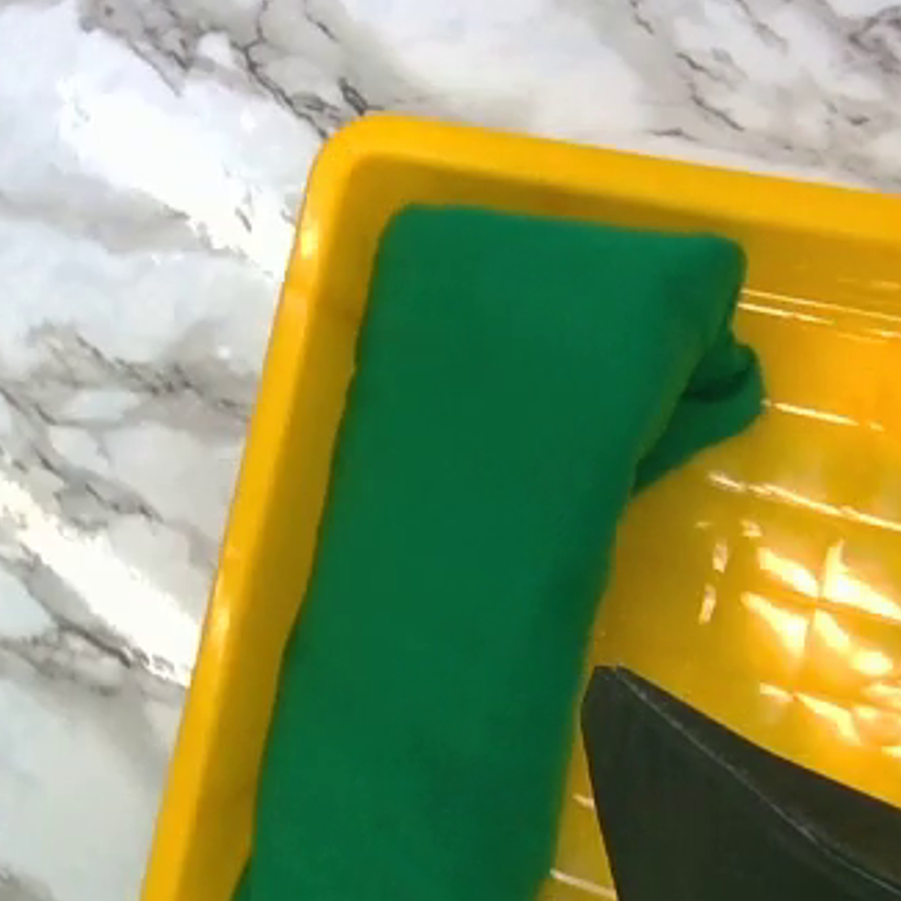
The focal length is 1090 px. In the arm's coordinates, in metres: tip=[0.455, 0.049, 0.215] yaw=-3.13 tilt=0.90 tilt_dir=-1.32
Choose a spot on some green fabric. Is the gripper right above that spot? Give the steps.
Green fabric: at (548, 366)
Where the gripper would land: (440, 626)
Gap right in the image ~ 0.028 m
Gap up in the image ~ 0.066 m
Image right, in the arm's axes = (cos(yaw), sin(yaw)) = (cos(-3.13), sin(-3.13)) = (-1.000, -0.012)
Image up, in the arm's axes = (-sin(yaw), cos(yaw)) = (0.012, -1.000)
Move = gap right * image right + gap up * image up = 0.028 * (-1.000, -0.012) + 0.066 * (0.012, -1.000) = (-0.027, -0.066) m
New position = tip + move = (0.455, 0.049) + (-0.027, -0.066) = (0.428, -0.017) m
Length of the move = sqrt((-0.027)**2 + (-0.066)**2) = 0.071 m
Lined up (within 0.02 m)? 0.071 >= 0.02, so no
